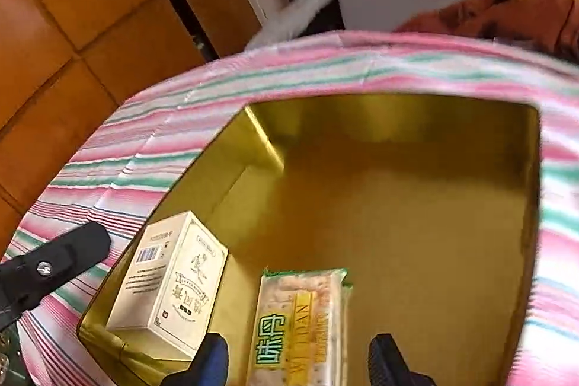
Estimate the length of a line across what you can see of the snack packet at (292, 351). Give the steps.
Physical size ≈ 5.2 cm
Opposite edges: (250, 352), (343, 351)
Size in pixels = √((343 - 250)² + (352 - 351)²) = 93 px
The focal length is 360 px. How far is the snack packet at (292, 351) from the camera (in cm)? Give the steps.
Distance = focal length · physical size / size in pixels = 360 · 5.2 / 93 = 20.1 cm
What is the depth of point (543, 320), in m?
0.170
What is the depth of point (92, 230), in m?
0.138
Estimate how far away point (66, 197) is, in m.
0.556
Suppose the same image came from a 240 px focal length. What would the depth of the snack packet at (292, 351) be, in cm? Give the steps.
Distance = focal length · physical size / size in pixels = 240 · 5.2 / 93 = 13.4 cm
